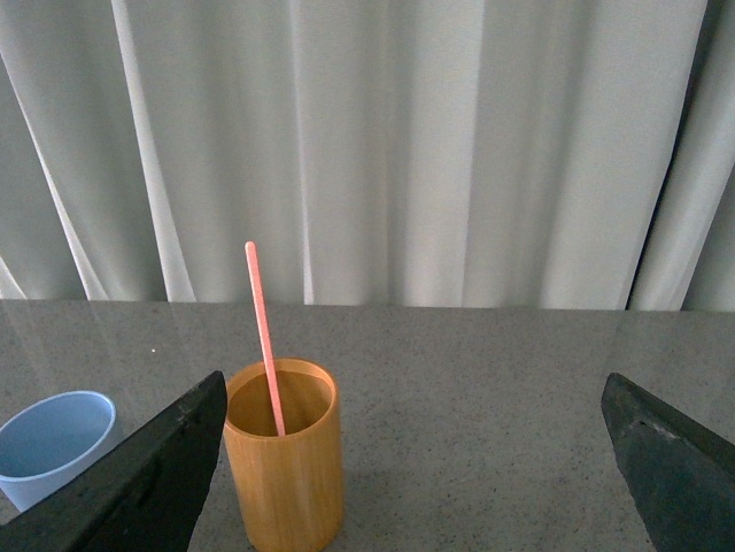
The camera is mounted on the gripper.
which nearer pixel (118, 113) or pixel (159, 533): pixel (159, 533)
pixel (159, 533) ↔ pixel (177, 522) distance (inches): 0.2
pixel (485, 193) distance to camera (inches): 22.1
